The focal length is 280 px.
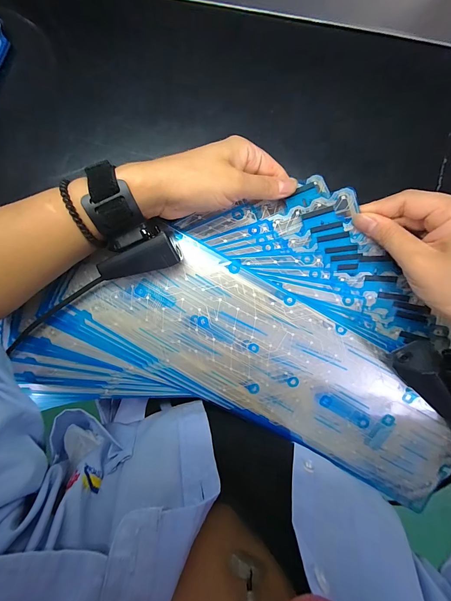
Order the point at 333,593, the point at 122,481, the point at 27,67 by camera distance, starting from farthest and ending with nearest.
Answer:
the point at 27,67, the point at 122,481, the point at 333,593

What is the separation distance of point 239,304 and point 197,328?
1.83 inches

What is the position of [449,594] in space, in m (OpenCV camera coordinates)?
(0.163, 0.215, 0.236)

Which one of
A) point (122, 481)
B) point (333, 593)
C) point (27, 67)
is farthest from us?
point (27, 67)

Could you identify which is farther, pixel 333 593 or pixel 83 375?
pixel 83 375

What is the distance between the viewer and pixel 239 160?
21.3 centimetres

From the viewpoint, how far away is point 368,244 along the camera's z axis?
0.247 metres

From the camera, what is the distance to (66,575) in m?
0.140

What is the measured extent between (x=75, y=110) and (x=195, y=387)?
12.25 inches

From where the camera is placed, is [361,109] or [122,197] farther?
[361,109]

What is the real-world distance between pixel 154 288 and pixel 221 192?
4.50 inches

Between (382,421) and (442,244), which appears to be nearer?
(442,244)

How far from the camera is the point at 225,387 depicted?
0.917ft

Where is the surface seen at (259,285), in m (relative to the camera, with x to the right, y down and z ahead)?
(0.031, -0.015, 0.266)

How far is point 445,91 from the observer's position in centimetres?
26.6

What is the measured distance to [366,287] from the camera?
26.3 cm

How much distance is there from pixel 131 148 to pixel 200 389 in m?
0.250

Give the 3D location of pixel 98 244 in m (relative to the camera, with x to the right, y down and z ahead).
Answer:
(-0.105, -0.047, 0.219)

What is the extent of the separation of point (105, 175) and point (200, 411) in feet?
0.737

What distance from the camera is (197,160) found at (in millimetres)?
196

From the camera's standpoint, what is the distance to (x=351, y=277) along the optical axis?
0.261m

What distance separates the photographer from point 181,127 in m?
0.265

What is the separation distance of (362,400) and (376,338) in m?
0.060
